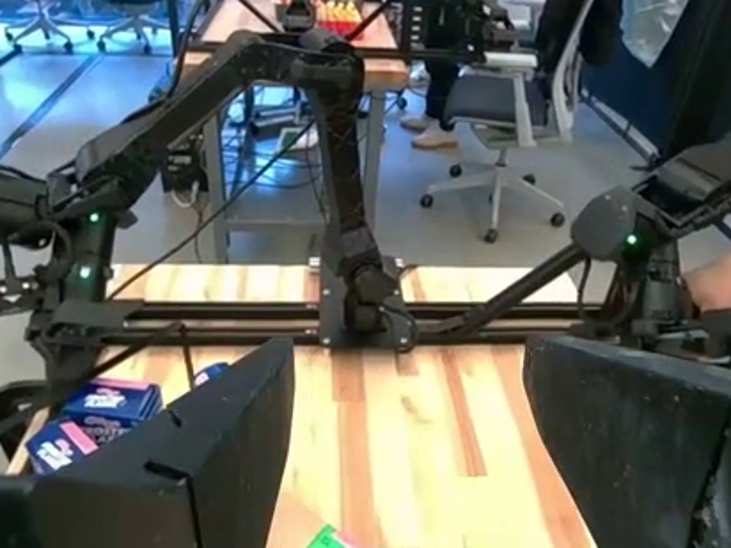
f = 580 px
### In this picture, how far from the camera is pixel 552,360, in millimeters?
around 92 mm

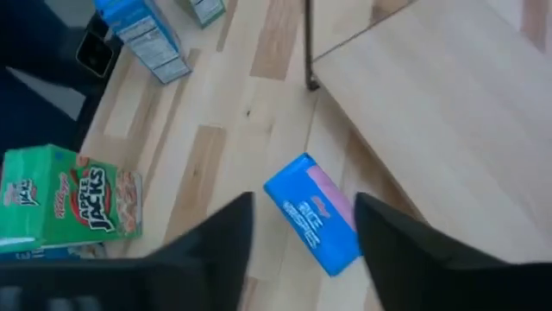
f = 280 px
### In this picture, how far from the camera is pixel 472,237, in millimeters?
around 228 mm

